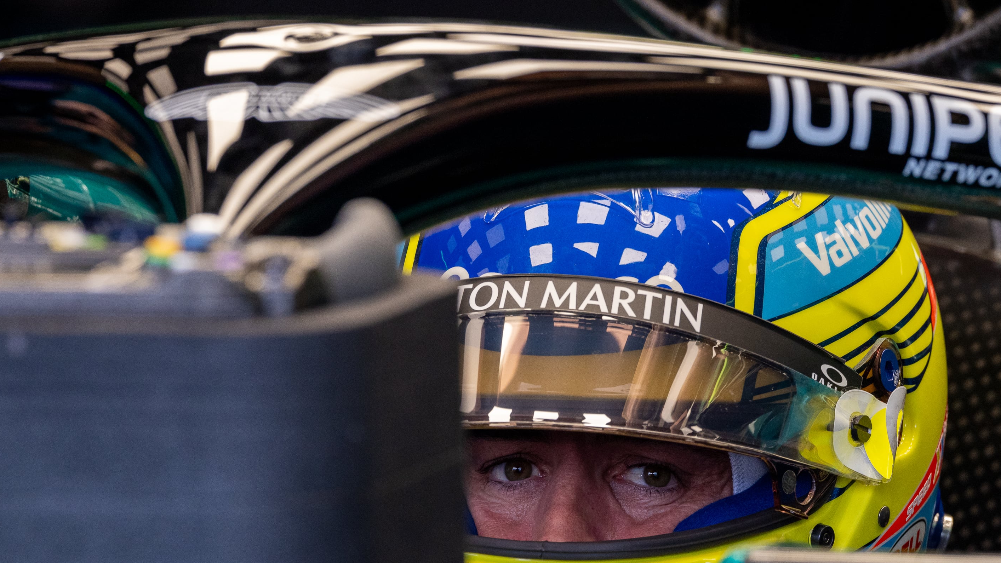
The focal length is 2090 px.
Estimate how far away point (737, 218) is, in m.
0.95
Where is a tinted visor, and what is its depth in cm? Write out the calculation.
Location: (645, 368)
Endpoints: (459, 334), (833, 403)
Size in pixels = sqrt((833 - 459)^2 + (403 - 334)^2) = 380 px
True size ≈ 16.7 cm
Depth = focal length * true size / size in pixels = 2090 * 16.7 / 380 = 91.8 cm
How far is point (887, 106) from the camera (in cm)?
62.4
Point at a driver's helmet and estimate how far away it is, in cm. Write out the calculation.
Location: (706, 371)
Endpoints: (401, 258), (936, 476)
Size in pixels = sqrt((936 - 401)^2 + (476 - 258)^2) = 578 px
True size ≈ 26.0 cm
Depth = focal length * true size / size in pixels = 2090 * 26.0 / 578 = 94.0 cm
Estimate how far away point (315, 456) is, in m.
0.50
